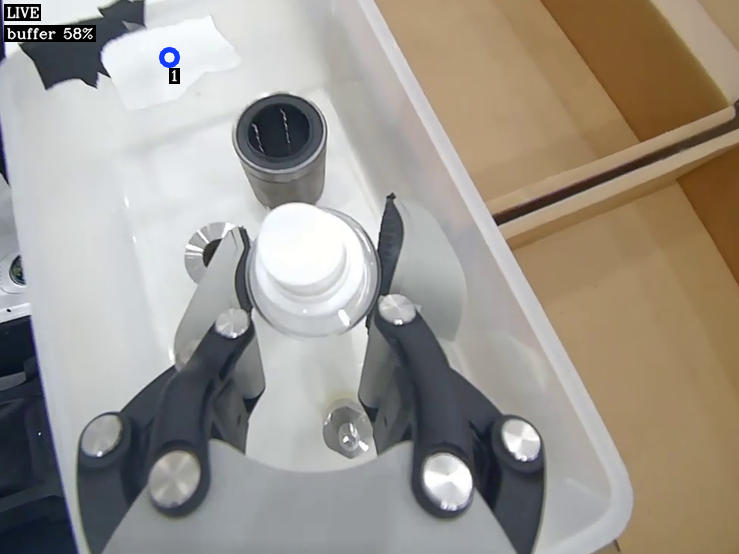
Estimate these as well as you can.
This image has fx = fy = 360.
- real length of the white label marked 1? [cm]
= 7.4
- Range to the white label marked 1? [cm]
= 22.1
